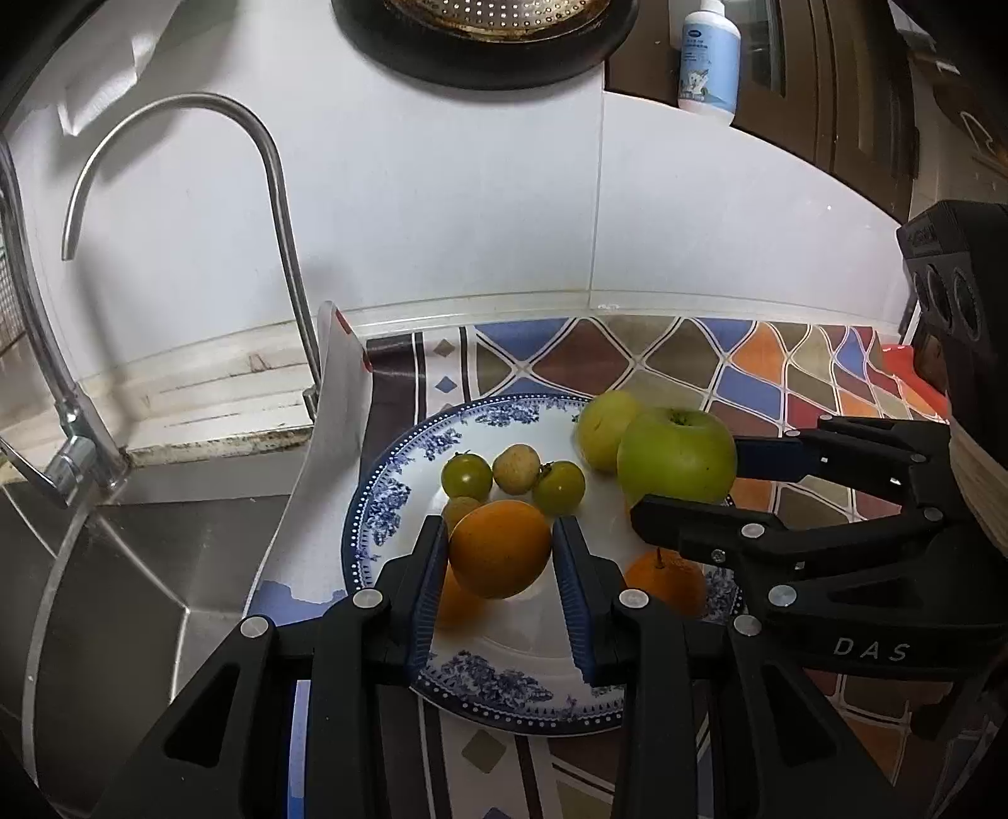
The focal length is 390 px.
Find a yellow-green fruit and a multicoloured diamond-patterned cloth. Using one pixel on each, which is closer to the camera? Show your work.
Yellow-green fruit: at (603, 422), depth: about 21.3 cm
Multicoloured diamond-patterned cloth: at (768, 379), depth: about 33.7 cm
Comparison: 21.3 < 33.7
Closer: yellow-green fruit
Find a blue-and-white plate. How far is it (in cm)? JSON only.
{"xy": [509, 672], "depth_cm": 13.8}
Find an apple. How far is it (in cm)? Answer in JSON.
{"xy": [673, 453], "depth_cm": 12.7}
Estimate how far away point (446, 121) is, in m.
0.22
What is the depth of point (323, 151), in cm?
21.1
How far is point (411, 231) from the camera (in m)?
0.27
